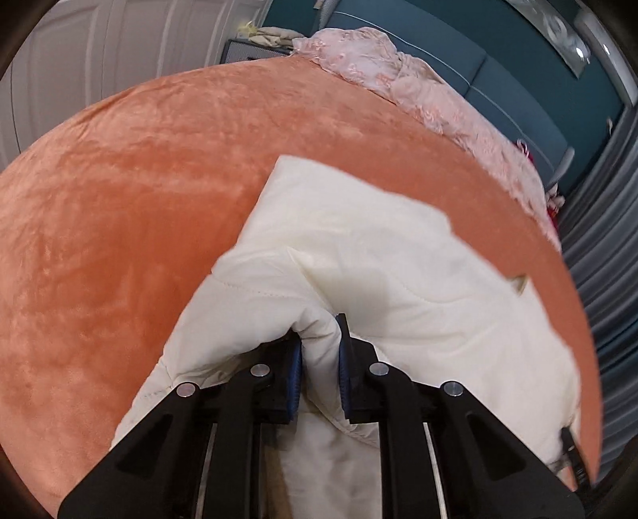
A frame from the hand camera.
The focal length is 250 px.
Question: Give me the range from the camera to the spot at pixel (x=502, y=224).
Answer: From the viewpoint of this photo, the spot at pixel (x=502, y=224) is 19.2in away.

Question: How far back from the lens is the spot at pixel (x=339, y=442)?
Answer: The distance between the lens and the spot at pixel (x=339, y=442) is 3.8in.

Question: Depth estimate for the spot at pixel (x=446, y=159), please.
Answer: The camera sees the spot at pixel (x=446, y=159) at a depth of 23.0in.

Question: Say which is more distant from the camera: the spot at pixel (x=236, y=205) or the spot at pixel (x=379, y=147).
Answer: Depth comparison of the spot at pixel (x=236, y=205) and the spot at pixel (x=379, y=147): the farther is the spot at pixel (x=379, y=147).

